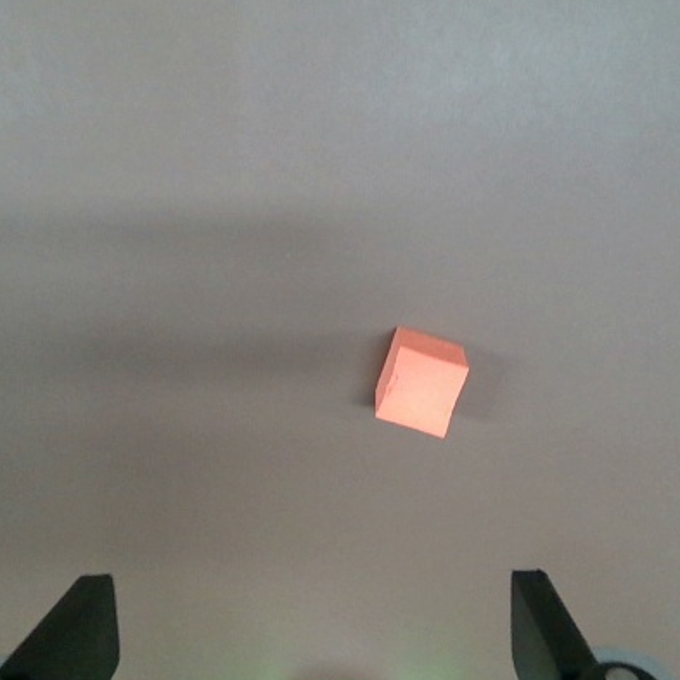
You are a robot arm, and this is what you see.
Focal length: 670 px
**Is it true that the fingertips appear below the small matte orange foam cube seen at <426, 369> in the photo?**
yes

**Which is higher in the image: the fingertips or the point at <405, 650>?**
the fingertips

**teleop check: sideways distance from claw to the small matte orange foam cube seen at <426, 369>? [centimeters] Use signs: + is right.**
+6.7

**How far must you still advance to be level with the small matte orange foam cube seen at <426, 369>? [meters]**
0.361

